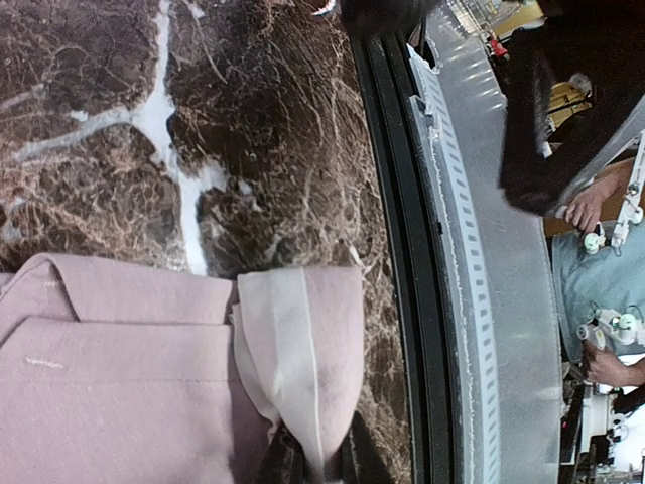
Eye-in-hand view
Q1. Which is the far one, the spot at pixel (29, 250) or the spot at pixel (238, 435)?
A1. The spot at pixel (238, 435).

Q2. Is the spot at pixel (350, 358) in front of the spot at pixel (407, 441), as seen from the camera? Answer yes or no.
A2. Yes.

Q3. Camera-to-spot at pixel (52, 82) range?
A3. 71 mm.

